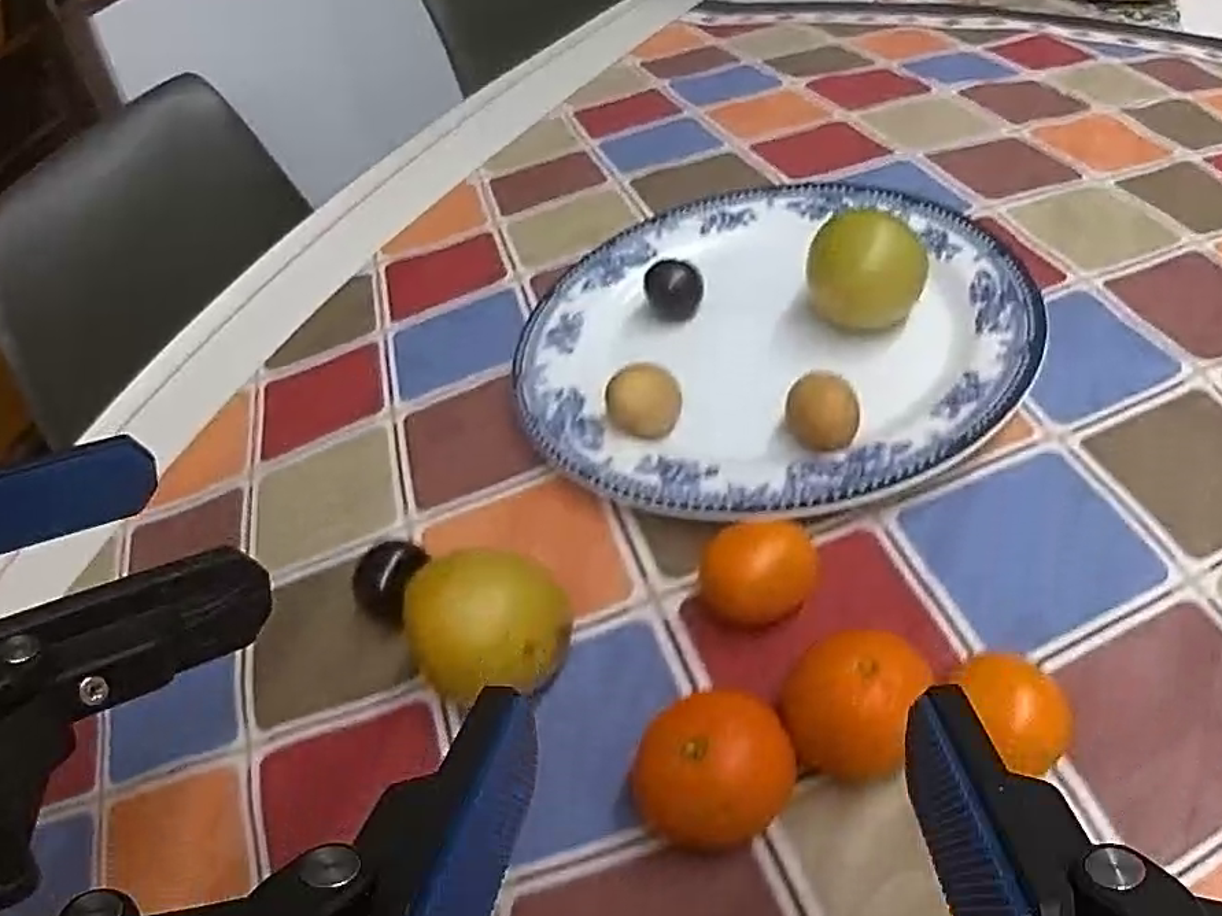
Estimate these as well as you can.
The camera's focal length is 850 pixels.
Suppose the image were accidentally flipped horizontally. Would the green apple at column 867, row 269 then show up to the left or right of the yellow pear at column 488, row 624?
Left
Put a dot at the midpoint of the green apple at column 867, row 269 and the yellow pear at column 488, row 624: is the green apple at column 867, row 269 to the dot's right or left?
Right
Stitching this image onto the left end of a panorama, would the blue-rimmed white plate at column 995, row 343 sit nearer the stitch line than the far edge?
Yes
